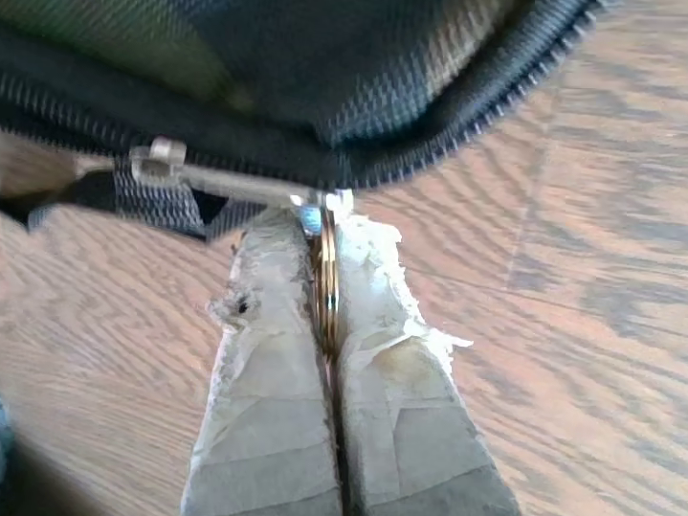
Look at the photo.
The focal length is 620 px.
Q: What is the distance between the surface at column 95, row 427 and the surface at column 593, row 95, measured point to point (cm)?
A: Approximately 37.0 centimeters.
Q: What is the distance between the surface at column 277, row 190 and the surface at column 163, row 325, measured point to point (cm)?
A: Approximately 26.0 centimeters.
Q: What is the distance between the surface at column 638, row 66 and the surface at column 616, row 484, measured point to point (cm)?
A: Approximately 18.5 centimeters.
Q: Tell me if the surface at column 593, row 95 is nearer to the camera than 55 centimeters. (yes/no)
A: Yes
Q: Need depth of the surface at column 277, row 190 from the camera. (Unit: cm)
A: Roughly 11.1 centimeters.
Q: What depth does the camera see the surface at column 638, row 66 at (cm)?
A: I'd estimate 22.2 centimeters.
